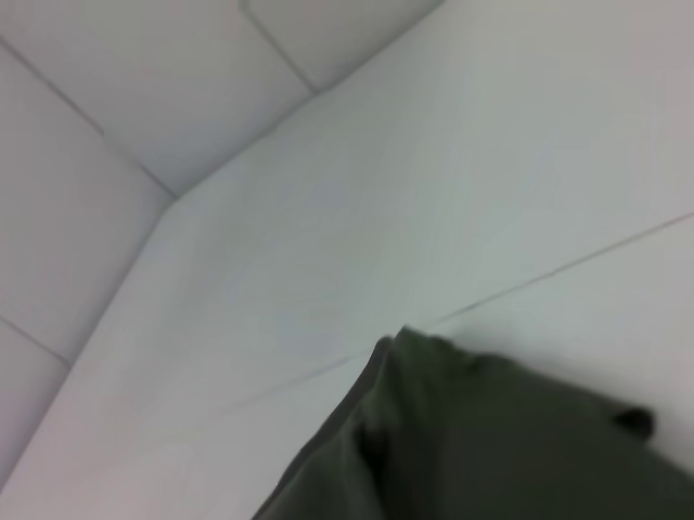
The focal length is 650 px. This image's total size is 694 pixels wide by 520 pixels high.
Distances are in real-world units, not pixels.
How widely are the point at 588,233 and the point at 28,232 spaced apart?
2.826 ft

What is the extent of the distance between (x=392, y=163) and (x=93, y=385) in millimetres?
480

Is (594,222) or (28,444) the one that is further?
(28,444)

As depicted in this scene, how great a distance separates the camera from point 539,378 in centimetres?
32.6

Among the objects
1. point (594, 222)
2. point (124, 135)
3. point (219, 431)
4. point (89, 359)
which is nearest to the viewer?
point (594, 222)

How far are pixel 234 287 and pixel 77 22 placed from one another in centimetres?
56.3

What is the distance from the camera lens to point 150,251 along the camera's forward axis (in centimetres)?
107.7

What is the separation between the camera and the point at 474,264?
43.9 cm

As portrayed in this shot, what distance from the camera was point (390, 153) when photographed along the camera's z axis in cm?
66.0

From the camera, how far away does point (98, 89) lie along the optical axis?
1.081 m

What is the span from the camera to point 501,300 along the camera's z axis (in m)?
0.396

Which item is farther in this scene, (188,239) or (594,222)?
(188,239)

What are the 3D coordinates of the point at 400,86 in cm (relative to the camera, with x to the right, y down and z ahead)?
(5.5, -20.6, 76.8)

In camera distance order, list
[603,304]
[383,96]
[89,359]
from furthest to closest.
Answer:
[89,359]
[383,96]
[603,304]

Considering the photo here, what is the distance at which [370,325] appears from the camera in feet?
1.568

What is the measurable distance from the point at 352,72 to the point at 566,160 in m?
0.569

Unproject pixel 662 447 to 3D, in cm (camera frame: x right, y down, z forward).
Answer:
(12.5, 7.6, 27.0)

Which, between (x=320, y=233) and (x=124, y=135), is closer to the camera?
(x=320, y=233)

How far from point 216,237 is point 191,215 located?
7.59 inches

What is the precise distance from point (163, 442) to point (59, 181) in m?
0.616

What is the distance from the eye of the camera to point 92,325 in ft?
3.305

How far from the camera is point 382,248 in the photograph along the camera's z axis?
543 mm

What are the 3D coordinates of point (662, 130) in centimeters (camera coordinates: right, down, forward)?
(18.4, -7.9, 39.7)
